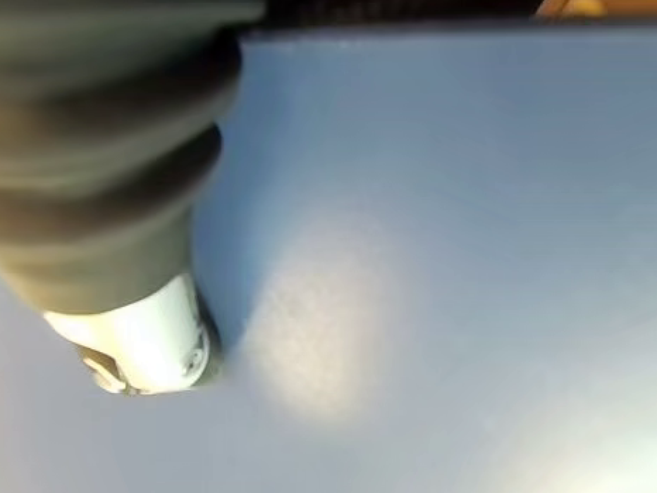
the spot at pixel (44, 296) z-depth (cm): 6.6
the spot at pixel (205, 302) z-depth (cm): 8.6
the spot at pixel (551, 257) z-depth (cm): 5.4
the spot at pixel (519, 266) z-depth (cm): 5.6
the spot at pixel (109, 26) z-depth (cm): 4.2
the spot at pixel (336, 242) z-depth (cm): 6.8
